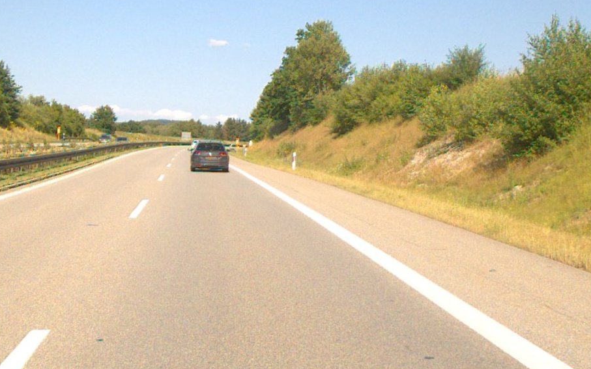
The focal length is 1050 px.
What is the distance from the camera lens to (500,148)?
3807 centimetres

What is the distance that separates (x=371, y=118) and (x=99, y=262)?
66160mm

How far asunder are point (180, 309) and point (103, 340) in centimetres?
160

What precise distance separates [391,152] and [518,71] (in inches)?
805

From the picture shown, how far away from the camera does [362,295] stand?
10440 mm

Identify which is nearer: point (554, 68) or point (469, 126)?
point (554, 68)

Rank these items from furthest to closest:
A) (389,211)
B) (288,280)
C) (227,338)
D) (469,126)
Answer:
(469,126) > (389,211) > (288,280) > (227,338)

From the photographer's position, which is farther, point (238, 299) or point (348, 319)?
point (238, 299)

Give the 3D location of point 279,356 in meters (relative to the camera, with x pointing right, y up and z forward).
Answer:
(-0.11, -1.17, 7.56)

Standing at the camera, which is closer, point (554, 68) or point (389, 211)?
point (389, 211)

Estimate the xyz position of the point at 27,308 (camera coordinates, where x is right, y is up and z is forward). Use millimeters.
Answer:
(-2397, -1057, 9352)

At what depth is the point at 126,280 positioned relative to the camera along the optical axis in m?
11.3

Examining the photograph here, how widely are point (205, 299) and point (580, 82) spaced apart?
995 inches

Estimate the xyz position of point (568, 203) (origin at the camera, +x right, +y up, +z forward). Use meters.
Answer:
(6.55, -0.43, 25.84)

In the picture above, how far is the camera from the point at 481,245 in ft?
51.4

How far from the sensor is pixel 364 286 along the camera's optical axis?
11160 mm

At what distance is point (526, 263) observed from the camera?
1343cm

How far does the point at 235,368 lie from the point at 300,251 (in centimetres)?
736

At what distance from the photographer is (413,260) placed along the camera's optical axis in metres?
13.7

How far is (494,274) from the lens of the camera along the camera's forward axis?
483 inches

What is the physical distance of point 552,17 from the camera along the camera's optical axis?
39.2m

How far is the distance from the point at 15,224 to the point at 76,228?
131cm

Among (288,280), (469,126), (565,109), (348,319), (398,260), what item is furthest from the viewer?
(469,126)
